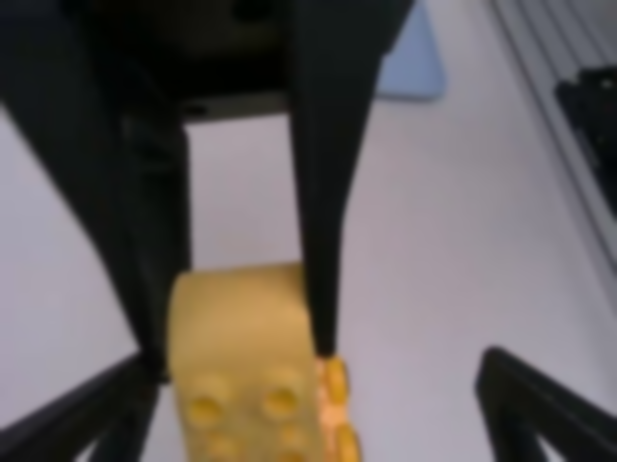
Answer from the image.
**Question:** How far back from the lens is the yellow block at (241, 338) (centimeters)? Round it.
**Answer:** The yellow block at (241, 338) appears at a camera distance of 8 cm.

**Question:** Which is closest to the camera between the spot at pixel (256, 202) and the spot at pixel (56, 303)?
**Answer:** Measured from the camera, the closer of the spot at pixel (256, 202) and the spot at pixel (56, 303) is the spot at pixel (56, 303).

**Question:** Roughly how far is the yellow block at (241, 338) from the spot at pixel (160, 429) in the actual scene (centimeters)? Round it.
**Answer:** In the real scene, the yellow block at (241, 338) and the spot at pixel (160, 429) are separated by 24 cm, point to point.

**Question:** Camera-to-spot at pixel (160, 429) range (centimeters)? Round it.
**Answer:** From where the picture was taken, the spot at pixel (160, 429) is about 26 cm away.

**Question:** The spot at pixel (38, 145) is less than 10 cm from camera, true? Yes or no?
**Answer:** yes

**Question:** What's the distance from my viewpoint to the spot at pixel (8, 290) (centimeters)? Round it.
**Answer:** The distance between the camera and the spot at pixel (8, 290) comes out to 30 cm.

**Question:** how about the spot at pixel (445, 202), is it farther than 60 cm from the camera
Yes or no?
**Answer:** no

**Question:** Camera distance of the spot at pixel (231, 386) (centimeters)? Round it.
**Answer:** The spot at pixel (231, 386) has a depth from the camera of 8 cm.

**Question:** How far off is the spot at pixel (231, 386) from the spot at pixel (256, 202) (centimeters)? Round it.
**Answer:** The straight-line distance between the spot at pixel (256, 202) and the spot at pixel (231, 386) is 30 cm.

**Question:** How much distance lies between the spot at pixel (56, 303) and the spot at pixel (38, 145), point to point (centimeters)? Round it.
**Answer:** The direct distance between the spot at pixel (56, 303) and the spot at pixel (38, 145) works out to 30 cm.

